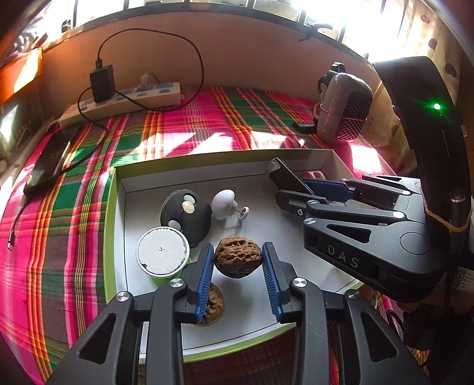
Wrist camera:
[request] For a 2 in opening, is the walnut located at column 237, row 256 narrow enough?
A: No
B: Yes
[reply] B
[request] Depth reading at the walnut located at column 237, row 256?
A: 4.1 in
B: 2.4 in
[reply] A
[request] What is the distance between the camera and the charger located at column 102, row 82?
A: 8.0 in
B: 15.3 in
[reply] A
